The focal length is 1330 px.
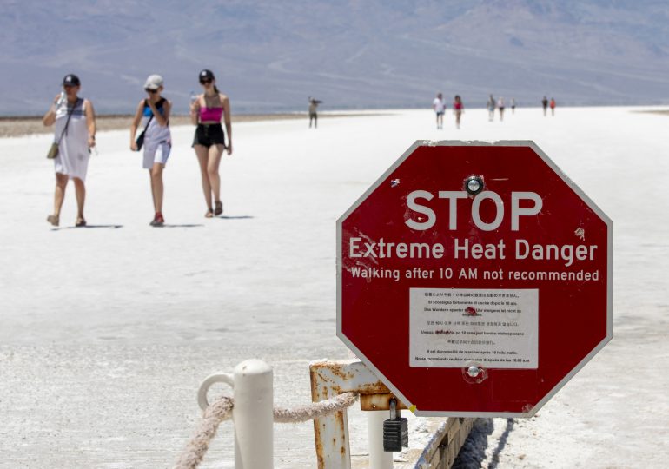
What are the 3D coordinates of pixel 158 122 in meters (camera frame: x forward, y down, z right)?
(13.78, -1.16, -1.82)

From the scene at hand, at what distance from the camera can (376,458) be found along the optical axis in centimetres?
430

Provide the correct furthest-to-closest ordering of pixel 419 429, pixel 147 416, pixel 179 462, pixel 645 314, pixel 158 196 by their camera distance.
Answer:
pixel 158 196 > pixel 645 314 > pixel 147 416 > pixel 419 429 > pixel 179 462

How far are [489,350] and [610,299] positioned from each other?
370 mm

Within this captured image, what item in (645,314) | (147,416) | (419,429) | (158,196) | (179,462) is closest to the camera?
(179,462)

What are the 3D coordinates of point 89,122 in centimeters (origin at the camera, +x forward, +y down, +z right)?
(1341, -113, -246)

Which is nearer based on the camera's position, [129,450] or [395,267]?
[395,267]

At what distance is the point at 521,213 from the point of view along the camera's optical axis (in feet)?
12.1

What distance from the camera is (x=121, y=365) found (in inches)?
278

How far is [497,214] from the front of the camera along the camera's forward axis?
369 centimetres

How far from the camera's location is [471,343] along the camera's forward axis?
3672 millimetres

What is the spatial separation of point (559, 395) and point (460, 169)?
2956 millimetres

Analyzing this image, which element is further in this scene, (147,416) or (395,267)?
(147,416)

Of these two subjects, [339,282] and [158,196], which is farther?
[158,196]

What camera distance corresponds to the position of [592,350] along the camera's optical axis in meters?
3.73

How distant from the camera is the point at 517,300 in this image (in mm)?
3707

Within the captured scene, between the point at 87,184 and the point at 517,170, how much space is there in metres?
17.3

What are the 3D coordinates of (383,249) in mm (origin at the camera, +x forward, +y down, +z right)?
(3705, 42, 136)

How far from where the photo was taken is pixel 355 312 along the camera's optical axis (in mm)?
3730

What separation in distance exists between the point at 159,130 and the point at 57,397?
7814 millimetres

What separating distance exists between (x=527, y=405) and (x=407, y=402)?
1.09ft

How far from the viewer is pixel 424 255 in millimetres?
3697

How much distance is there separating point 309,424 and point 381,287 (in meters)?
2.34
